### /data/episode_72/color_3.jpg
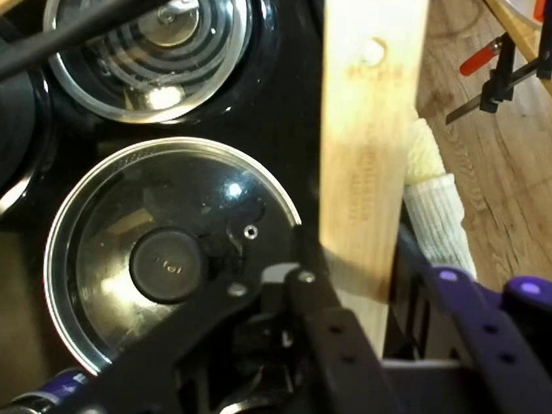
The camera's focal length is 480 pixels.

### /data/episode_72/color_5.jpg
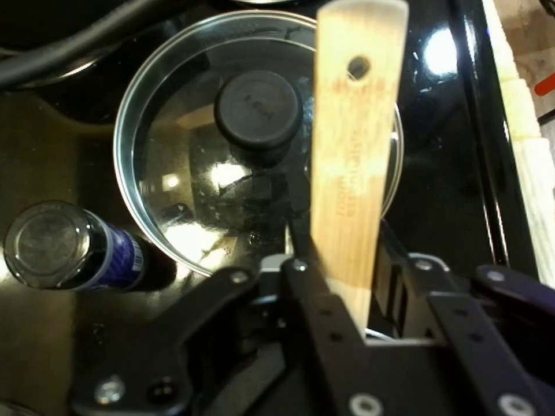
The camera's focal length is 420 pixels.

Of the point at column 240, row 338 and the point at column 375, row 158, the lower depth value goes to the point at column 240, row 338.
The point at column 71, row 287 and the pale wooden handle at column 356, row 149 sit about 6.3 inches from each other.
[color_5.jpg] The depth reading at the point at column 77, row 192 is 12.8 inches.
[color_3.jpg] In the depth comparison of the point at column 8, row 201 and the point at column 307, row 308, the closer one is the point at column 307, row 308.
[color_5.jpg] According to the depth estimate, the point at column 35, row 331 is 12.0 inches from the camera.
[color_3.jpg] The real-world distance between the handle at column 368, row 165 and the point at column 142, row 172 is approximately 11.5 inches.
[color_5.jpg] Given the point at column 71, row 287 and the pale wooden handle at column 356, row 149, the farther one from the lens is the point at column 71, row 287.
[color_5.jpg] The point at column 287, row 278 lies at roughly 4.8 inches from the camera.
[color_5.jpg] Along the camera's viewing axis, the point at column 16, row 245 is 8.0 inches out.
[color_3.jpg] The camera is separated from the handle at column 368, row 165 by 5.5 inches.
